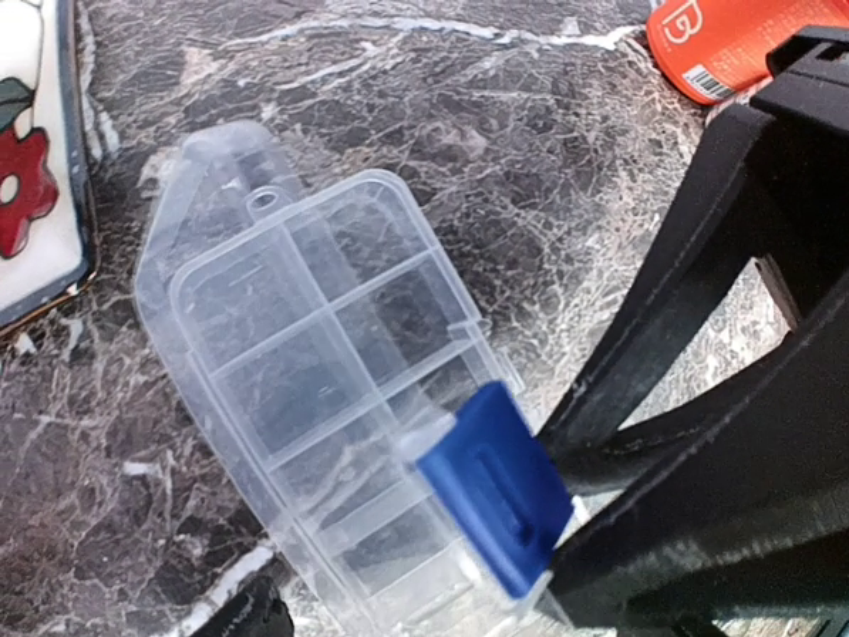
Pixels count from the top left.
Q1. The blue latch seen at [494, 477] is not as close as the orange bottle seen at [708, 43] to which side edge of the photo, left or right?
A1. Right.

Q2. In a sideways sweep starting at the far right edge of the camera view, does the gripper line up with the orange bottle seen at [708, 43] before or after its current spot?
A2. Before.

